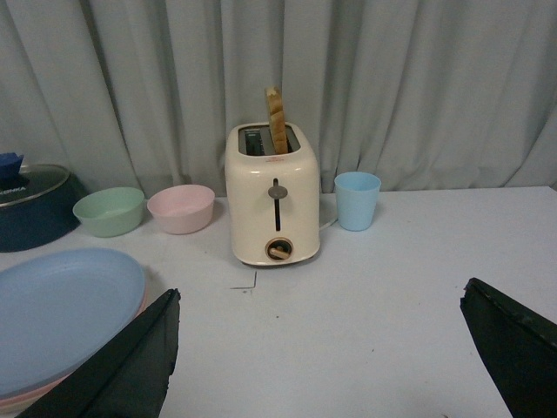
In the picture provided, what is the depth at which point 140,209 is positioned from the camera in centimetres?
62.4

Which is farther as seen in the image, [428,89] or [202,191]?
[202,191]

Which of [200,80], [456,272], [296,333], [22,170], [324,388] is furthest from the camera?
[22,170]

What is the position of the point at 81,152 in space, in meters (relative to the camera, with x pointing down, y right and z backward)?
(-0.110, -0.360, -0.627)

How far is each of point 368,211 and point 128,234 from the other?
41.6 cm

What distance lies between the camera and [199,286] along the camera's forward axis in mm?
483

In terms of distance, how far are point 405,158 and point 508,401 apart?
2.042 ft

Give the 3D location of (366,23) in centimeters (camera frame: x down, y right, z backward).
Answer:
(-28.4, 13.2, -51.5)

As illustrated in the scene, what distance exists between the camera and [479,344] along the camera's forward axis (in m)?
0.09

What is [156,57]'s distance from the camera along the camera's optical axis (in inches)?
21.30

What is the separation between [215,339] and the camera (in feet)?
1.32

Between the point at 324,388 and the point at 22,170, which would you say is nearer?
the point at 324,388

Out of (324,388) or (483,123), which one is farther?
(483,123)

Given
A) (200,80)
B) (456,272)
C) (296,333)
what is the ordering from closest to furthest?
(296,333) → (456,272) → (200,80)

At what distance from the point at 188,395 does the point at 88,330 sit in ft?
0.53

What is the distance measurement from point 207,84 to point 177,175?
0.628 feet

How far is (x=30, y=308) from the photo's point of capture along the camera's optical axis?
444 mm

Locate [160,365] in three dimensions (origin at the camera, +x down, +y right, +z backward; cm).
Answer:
(3.8, -2.9, -8.5)

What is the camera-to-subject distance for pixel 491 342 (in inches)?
3.47

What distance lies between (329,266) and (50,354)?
0.36 metres

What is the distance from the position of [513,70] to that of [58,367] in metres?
0.78

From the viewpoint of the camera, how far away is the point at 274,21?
52.3 cm

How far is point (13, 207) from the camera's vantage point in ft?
1.71
